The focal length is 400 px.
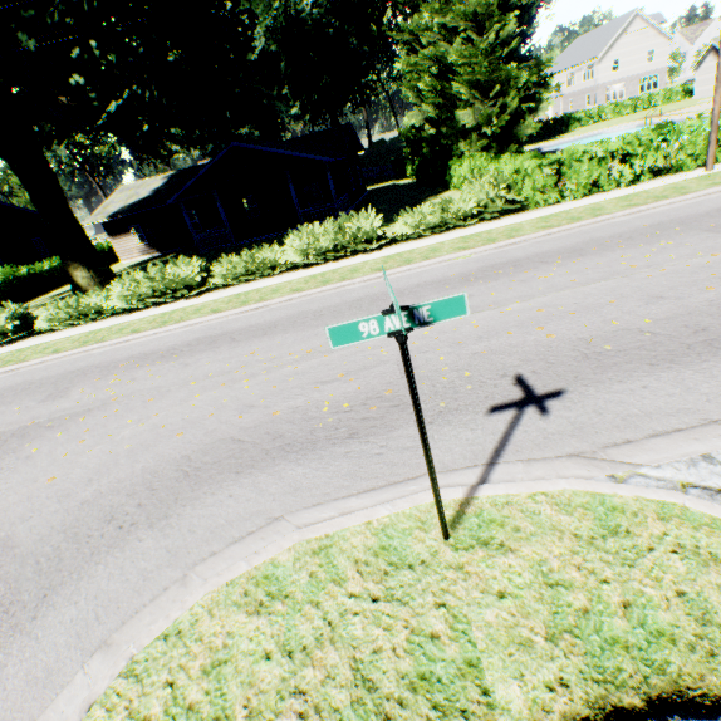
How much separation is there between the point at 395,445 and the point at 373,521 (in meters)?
1.27

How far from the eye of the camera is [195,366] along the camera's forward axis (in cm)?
935

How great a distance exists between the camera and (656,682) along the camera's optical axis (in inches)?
97.7

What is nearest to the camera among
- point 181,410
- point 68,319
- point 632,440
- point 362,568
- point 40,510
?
point 362,568

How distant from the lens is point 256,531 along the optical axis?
4.49 metres

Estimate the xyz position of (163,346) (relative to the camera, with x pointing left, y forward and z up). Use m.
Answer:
(5.44, 11.32, 0.42)

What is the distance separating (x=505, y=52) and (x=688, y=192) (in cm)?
1495

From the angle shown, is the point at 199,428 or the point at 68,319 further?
the point at 68,319

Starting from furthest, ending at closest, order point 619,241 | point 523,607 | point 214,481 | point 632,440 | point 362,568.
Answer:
point 619,241 → point 214,481 → point 632,440 → point 362,568 → point 523,607

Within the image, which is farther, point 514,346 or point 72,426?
point 72,426

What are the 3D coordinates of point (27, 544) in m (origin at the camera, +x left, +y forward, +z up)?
(4.21, 5.30, -2.32)

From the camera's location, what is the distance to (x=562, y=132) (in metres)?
50.5

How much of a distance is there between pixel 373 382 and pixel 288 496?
249 cm

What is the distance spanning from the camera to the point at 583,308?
7124 mm

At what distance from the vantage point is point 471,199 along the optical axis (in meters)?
15.8

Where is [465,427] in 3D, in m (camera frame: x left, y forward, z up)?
(-1.34, 5.11, -0.85)

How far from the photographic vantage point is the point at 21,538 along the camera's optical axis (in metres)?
5.44

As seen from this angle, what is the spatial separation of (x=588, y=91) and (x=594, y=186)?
6035cm

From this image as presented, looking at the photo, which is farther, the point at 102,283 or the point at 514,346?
the point at 102,283

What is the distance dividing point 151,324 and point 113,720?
39.3 feet

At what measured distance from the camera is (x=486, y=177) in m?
15.6

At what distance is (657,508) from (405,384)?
11.8 ft

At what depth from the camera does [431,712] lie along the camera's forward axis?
266 centimetres
